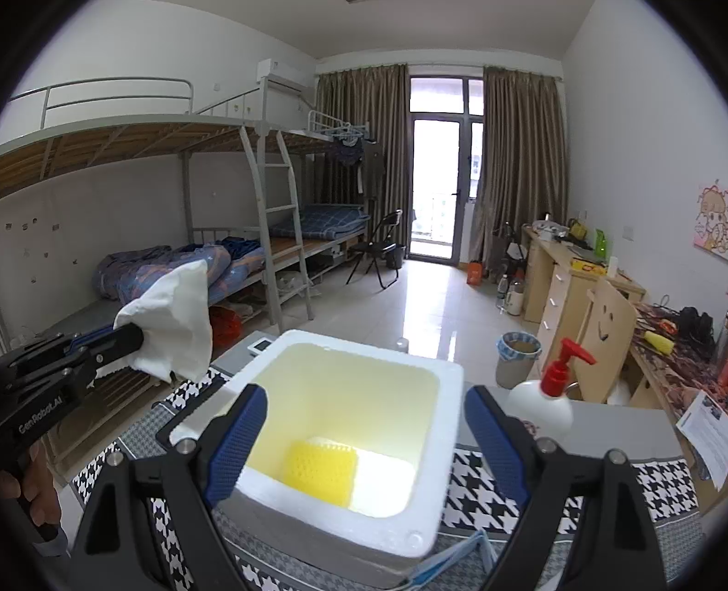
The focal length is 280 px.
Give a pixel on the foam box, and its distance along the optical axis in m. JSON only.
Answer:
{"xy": [444, 379], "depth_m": 0.216}

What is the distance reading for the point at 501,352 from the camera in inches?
55.27

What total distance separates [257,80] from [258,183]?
2060mm

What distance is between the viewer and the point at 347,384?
26.5 cm

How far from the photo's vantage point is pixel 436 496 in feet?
0.39

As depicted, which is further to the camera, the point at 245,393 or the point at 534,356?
the point at 534,356

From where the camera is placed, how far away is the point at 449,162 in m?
3.22

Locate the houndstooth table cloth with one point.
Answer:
(658, 489)

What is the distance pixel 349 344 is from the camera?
26.7cm

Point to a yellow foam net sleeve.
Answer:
[318, 471]

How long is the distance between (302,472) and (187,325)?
0.685ft

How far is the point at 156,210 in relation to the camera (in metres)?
1.82

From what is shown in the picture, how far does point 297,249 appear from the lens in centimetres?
203.1

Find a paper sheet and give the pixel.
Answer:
(709, 425)

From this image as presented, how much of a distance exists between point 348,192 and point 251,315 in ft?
7.71

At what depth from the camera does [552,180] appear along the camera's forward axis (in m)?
2.60

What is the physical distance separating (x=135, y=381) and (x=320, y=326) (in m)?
1.38

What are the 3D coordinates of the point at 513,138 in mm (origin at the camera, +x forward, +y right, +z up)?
(2618, 1756, 1890)

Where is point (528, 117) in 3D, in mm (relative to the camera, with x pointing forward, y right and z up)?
(2433, 1925, 2141)

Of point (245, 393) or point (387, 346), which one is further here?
point (387, 346)

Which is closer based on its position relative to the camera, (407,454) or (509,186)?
(407,454)
